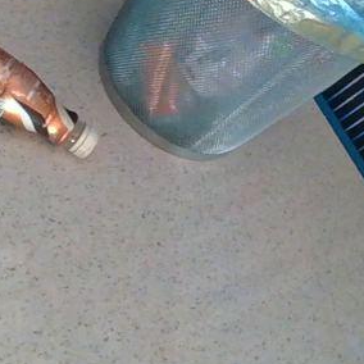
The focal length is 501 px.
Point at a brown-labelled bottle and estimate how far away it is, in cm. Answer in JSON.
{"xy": [4, 89], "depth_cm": 44.2}
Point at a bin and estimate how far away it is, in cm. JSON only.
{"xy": [215, 82], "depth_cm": 46.6}
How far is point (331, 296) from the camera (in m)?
0.574
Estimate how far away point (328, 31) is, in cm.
38.0
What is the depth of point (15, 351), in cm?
38.1
